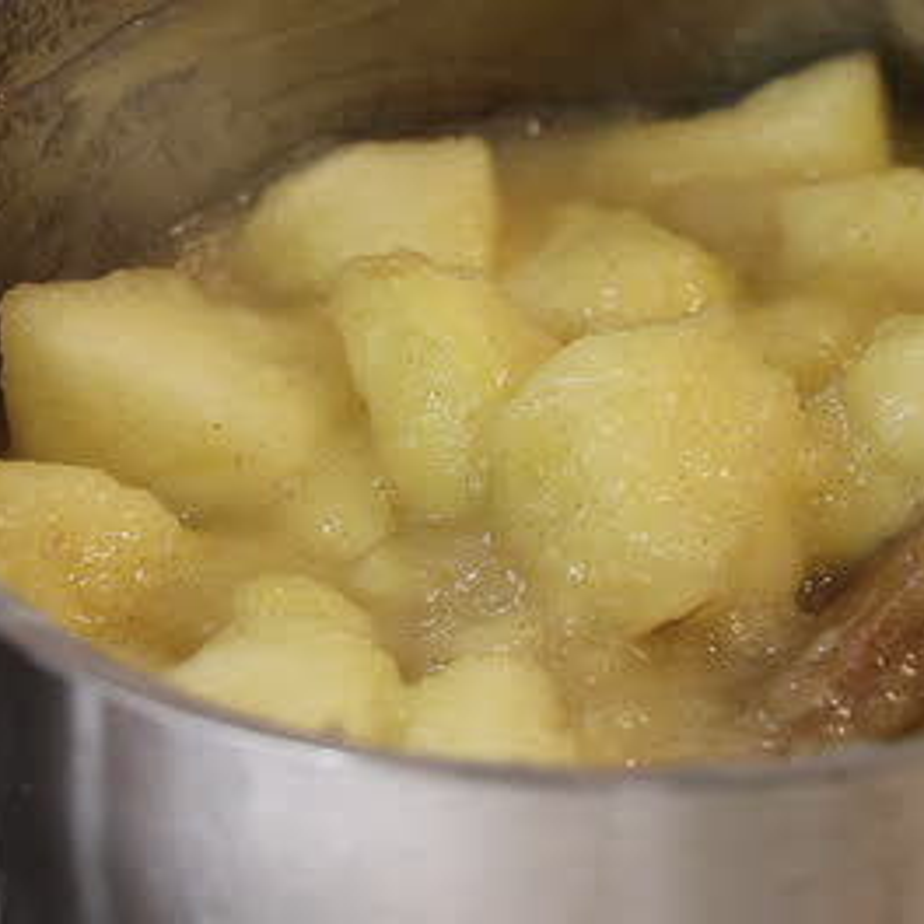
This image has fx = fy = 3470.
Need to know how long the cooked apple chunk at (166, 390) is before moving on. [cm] 3.8 cm
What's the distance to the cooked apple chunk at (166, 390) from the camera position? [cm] 38.7 cm
